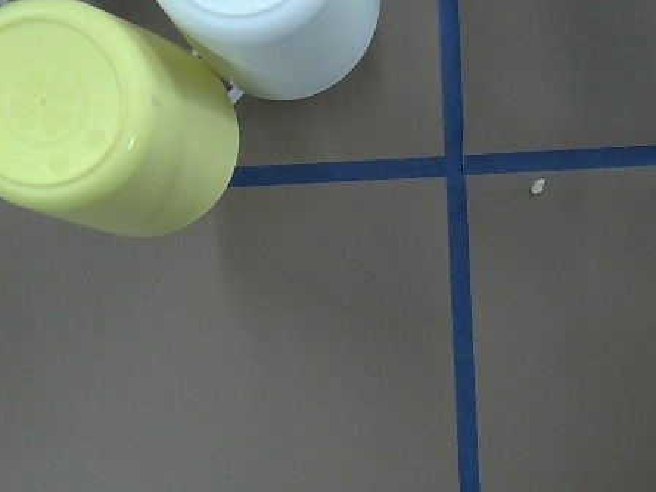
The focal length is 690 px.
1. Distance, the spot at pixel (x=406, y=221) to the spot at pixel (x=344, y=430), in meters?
0.107 m
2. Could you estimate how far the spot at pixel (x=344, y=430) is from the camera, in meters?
0.336 m
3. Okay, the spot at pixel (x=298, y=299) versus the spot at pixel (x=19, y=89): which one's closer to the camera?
The spot at pixel (x=19, y=89)
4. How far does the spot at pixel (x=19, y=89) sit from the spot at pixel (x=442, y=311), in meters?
0.215 m
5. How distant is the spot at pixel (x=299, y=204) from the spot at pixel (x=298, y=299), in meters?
0.047 m
